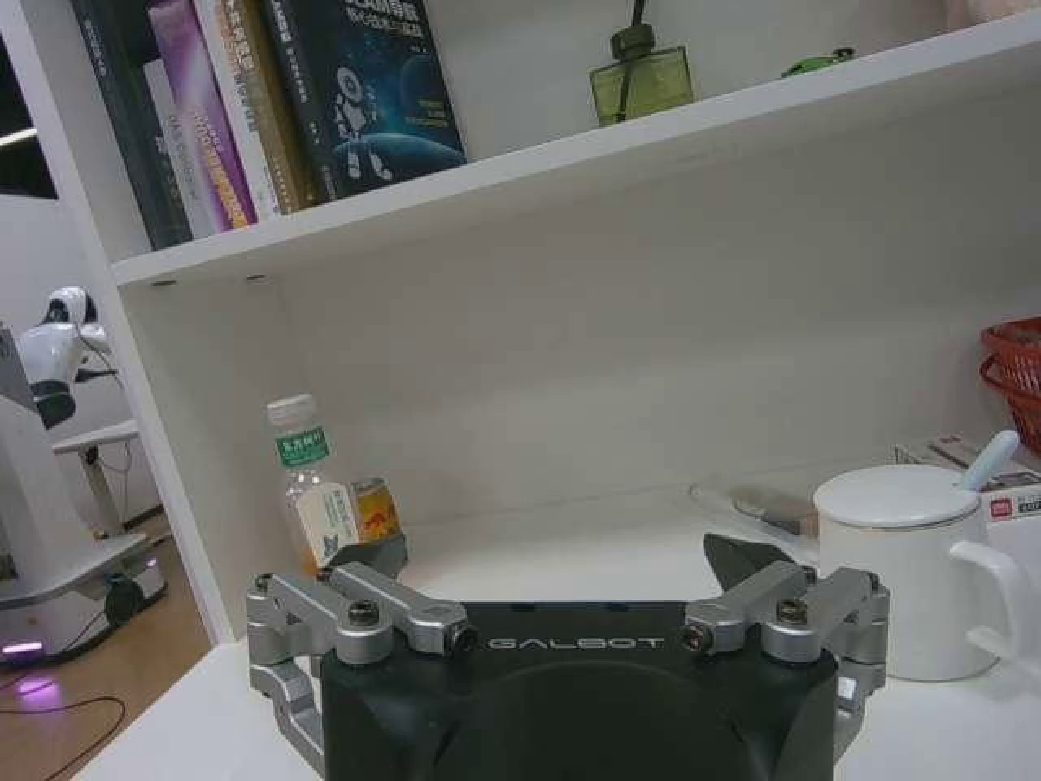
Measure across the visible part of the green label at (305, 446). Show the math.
Actual span: about 3.8 cm
Edge pixels: (280, 454), (326, 441)
Apparent span = sqrt((326 - 280)^2 + (454 - 441)^2) = 48 px
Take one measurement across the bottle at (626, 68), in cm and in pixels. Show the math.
Actual span: about 8.7 cm
Edge pixels: (590, 79), (686, 53)
Apparent span = sqrt((686 - 590)^2 + (79 - 53)^2) = 99 px
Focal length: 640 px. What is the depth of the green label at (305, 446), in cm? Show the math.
Distance = focal length * actual span / apparent span = 640 * 3.8 / 48 = 50.7 cm
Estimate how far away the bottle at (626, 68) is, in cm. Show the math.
Distance = focal length * actual span / apparent span = 640 * 8.7 / 99 = 56.2 cm
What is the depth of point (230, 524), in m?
0.582
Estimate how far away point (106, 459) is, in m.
3.597
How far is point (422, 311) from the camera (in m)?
0.706
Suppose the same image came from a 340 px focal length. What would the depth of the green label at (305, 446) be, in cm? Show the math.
Distance = focal length * actual span / apparent span = 340 * 3.8 / 48 = 26.9 cm
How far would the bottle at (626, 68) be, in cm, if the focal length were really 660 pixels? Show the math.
Distance = focal length * actual span / apparent span = 660 * 8.7 / 99 = 58.0 cm
